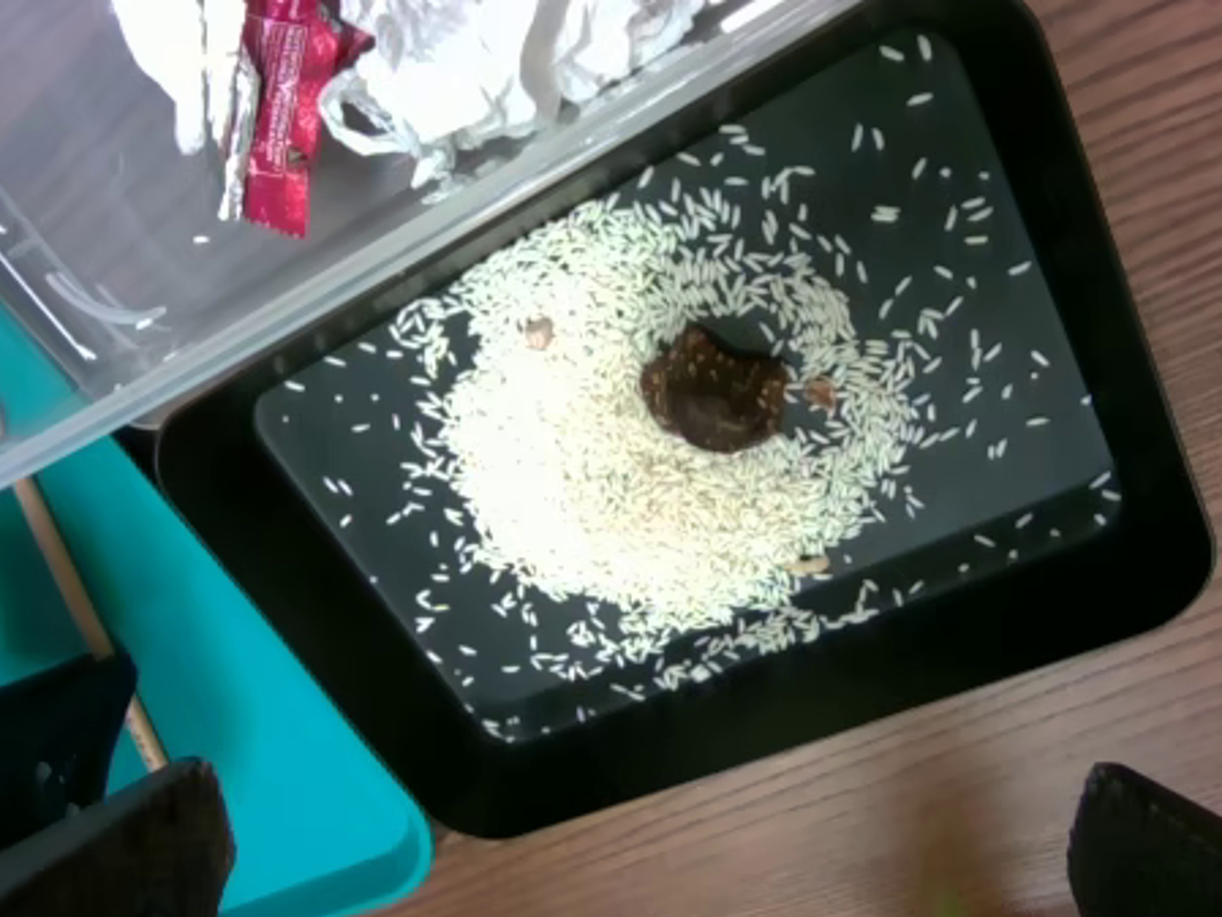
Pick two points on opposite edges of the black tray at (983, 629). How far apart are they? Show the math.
True size ≈ 28.0 cm
Edges: (234, 574), (1122, 278)
Size in pixels = √((1122 - 234)² + (574 - 278)²) = 936 px
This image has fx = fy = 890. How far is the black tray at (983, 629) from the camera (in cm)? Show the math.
Distance from the camera = focal length × true size / size in pixels = 890 × 28.0 / 936 = 26.6 cm
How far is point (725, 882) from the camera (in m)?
0.378
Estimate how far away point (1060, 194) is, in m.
0.223
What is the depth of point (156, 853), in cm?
8.2
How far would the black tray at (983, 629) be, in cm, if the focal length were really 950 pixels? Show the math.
Distance from the camera = focal length × true size / size in pixels = 950 × 28.0 / 936 = 28.4 cm
